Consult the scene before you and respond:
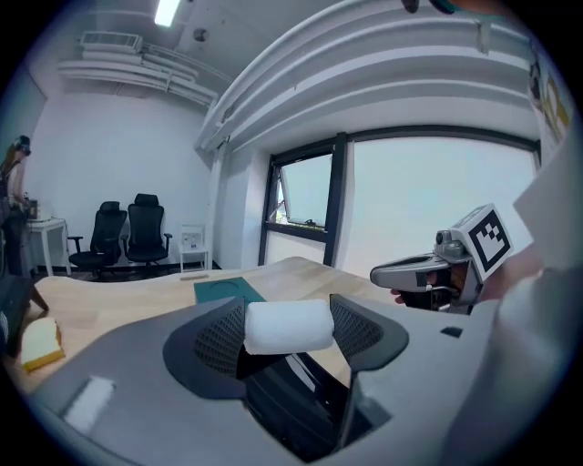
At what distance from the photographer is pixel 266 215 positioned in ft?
5.58

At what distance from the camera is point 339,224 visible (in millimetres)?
1087

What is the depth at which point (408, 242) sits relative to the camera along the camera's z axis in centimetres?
79.5

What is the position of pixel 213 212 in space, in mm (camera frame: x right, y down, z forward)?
(-1108, -265, 1823)

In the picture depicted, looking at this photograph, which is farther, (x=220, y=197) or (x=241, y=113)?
(x=220, y=197)

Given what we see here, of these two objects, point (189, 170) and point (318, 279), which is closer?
point (318, 279)

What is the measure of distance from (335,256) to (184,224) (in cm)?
214.9

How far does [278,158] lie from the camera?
62.73 inches

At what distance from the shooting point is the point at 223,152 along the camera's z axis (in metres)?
1.75

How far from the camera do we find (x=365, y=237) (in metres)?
1.01

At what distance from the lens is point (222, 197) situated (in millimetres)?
2050

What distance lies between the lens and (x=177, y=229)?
5.898 ft

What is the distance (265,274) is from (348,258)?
30.69 inches

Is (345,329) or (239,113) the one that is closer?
(345,329)

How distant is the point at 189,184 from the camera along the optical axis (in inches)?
72.61

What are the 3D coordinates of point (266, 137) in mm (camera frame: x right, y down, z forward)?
(-260, -1010, 1312)

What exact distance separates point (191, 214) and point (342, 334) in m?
2.50

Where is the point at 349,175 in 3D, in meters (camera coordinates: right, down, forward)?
(0.507, -0.481, 1.082)

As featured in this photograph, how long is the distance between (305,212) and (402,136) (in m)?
1.23

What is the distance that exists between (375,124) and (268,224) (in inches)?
58.54

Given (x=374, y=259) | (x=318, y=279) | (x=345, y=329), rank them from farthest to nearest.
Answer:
1. (x=374, y=259)
2. (x=318, y=279)
3. (x=345, y=329)

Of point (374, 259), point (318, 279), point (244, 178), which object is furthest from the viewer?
point (244, 178)

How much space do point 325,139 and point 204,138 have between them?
1.67 m
